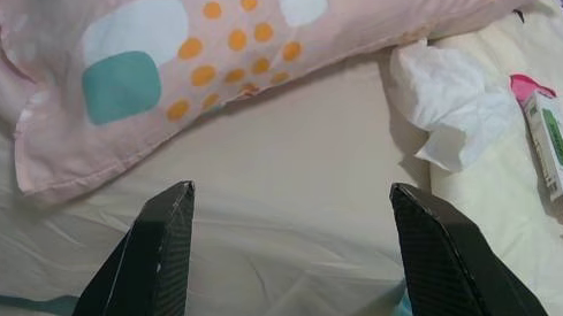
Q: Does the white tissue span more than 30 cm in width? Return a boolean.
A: False
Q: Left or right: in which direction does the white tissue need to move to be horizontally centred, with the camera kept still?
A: Left.
